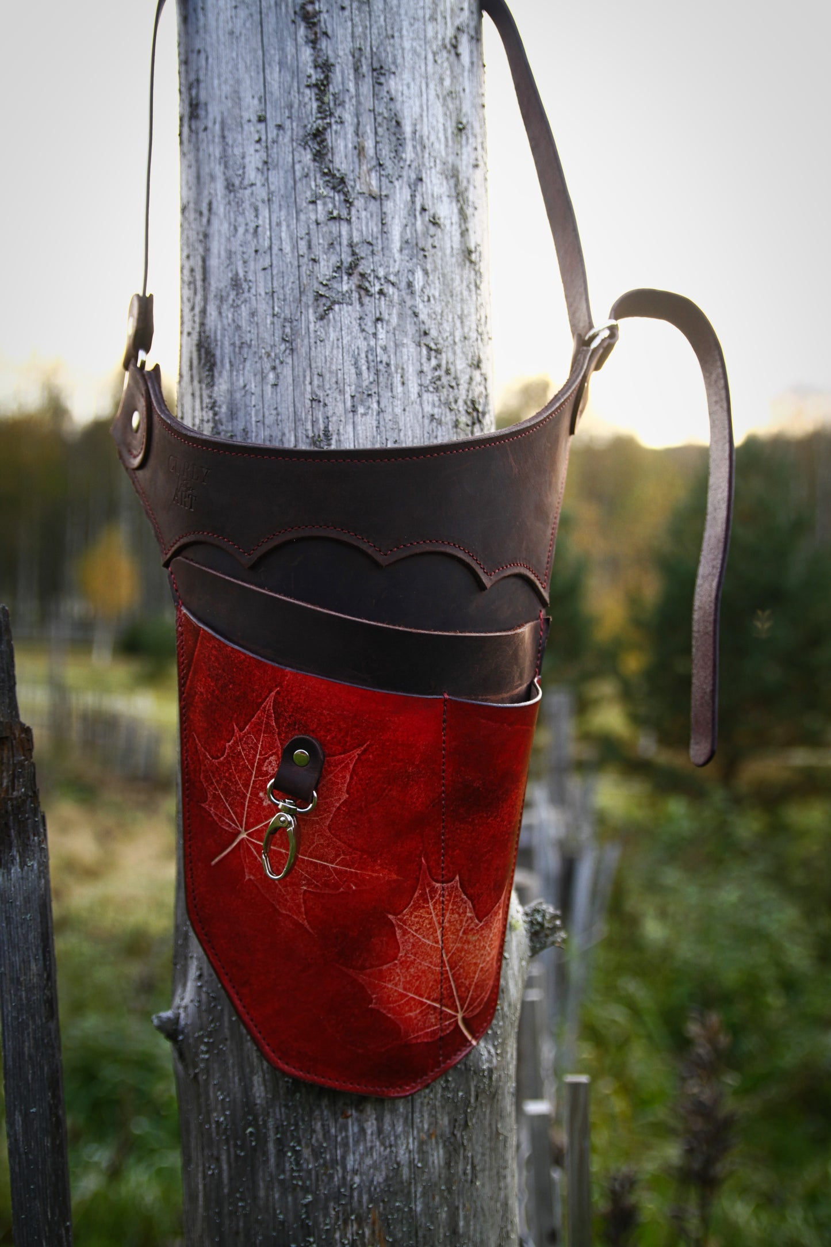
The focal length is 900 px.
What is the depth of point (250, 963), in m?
0.431
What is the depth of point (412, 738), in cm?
42.0
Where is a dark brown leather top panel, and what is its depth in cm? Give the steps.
Position in the image: (355, 492)
Opposite edges: (131, 473), (557, 507)
Apparent size = sqrt((557 - 131)**2 + (507 - 473)**2) = 427 px
Physical size ~ 20.4 cm
Depth = focal length * physical size / apparent size = 900 * 20.4 / 427 = 43.0 cm
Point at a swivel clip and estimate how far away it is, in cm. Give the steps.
Position in the image: (283, 826)
Opposite edges: (274, 879), (275, 776)
Apparent size = sqrt((275 - 274)**2 + (879 - 776)**2) = 103 px
Physical size ~ 4.7 cm
Depth = focal length * physical size / apparent size = 900 * 4.7 / 103 = 41.1 cm
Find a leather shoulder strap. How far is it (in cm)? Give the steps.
Position in the image: (715, 502)
Opposite edges: (682, 297), (708, 761)
Apparent size = sqrt((708 - 682)**2 + (761 - 297)**2) = 465 px
Physical size ~ 27.0 cm
Depth = focal length * physical size / apparent size = 900 * 27.0 / 465 = 52.3 cm
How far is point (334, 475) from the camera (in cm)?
41.3
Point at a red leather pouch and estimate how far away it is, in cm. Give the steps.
Position in the image: (357, 865)
Opposite edges: (182, 611), (417, 1086)
Apparent size = sqrt((417 - 182)**2 + (1086 - 611)**2) = 530 px
Physical size ~ 25.2 cm
Depth = focal length * physical size / apparent size = 900 * 25.2 / 530 = 42.8 cm
